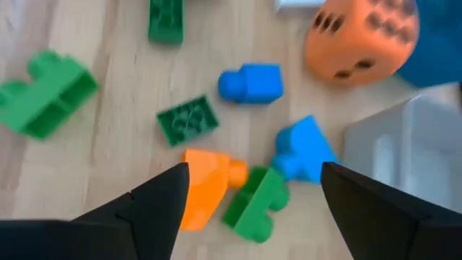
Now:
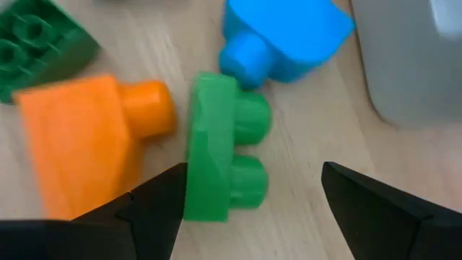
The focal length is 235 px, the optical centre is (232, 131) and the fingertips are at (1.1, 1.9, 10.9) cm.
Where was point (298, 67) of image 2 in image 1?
[307, 177]
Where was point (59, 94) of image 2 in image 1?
[204, 155]
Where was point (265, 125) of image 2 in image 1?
[286, 203]
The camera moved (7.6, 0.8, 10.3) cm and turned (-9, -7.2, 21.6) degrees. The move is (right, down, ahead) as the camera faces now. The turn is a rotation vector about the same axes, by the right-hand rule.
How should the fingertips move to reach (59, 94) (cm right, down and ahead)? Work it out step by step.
In image 1: (204, 155)
Lens distortion: small
Corrected for the turn = (204, 155) rotated by (9, 7.2, -21.6) degrees = (237, 122)
Disparity in x = 237 - 59 = 178 px
Pixels from centre = 237 - 232 = 5 px
Depth = (focal length * move right - pixels from centre * move ahead) / disparity = (235 * 7.6 - 5 * 10.3) / 178 = (1786 - 51.5) / 178 = 1734.5 / 178 = 9.7 cm
Right of the camera = (x - centre x) * depth / focal length = (59 - 232) * 9.7 / 235 = -7.1 cm
Down from the camera = (y - centre y) * depth / focal length = (94 - 131) * 9.7 / 235 = -1.5 cm
Offset = (right, down, depth) - fingertips = (-7.1, -1.5, 9.7) - (1.1, 1.9, 10.9) = (-8.2, -3.4, -1.2) cm
Between the fingers? no
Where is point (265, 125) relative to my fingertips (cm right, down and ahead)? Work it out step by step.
In image 1: (286, 203)
Lens distortion: small
Corrected for the turn = (286, 203) rotated by (9, 7.2, -21.6) degrees = (332, 137)
Disparity in x = 332 - 265 = 67 px
Pixels from centre = 332 - 232 = 100 px
Depth = (focal length * move right - pixels from centre * move ahead) / disparity = (235 * 7.6 - 100 * 10.3) / 67 = (1786 - 1030) / 67 = 756 / 67 = 11.3 cm
Right of the camera = (x - centre x) * depth / focal length = (265 - 232) * 11.3 / 235 = 1.6 cm
Down from the camera = (y - centre y) * depth / focal length = (125 - 131) * 11.3 / 235 = -0.3 cm
Offset = (right, down, depth) - fingertips = (1.6, -0.3, 11.3) - (1.1, 1.9, 10.9) = (0.5, -2.2, 0.4) cm
Between the fingers? no
